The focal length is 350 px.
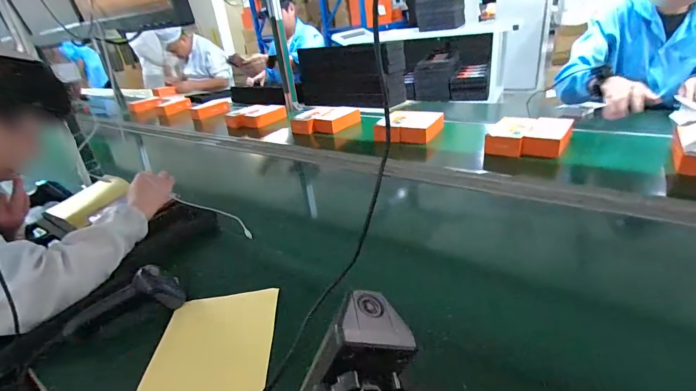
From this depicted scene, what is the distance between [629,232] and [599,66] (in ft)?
1.875

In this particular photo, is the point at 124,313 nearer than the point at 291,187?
Yes

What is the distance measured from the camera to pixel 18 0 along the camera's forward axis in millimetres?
862

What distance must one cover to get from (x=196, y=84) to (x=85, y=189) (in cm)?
173.3

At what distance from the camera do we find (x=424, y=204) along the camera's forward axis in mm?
941

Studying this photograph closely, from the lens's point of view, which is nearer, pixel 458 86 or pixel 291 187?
pixel 291 187

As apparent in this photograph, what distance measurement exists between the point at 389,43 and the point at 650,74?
37.20 inches

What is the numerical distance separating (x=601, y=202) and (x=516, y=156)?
0.302 meters

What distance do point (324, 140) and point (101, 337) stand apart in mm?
974

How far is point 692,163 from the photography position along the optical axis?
30.38 inches

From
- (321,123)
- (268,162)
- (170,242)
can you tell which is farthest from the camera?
(268,162)

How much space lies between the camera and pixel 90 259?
2.097ft

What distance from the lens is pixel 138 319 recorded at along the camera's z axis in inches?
25.87

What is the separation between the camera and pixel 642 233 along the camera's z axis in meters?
0.705

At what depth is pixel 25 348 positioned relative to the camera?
0.547 m

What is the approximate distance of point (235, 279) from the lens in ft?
3.018

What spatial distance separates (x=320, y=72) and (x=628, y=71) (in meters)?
1.234

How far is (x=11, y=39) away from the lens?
92.3 cm

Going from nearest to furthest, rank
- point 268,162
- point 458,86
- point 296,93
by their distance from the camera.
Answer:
point 296,93
point 268,162
point 458,86

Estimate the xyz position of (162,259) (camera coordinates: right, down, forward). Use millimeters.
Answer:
(-407, 141, 776)

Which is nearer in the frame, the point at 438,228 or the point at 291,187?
the point at 438,228

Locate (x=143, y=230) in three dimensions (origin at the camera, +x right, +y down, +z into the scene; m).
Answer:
(-0.430, 0.073, 0.746)

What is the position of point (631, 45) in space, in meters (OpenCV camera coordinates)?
(0.964, -0.510, 1.205)
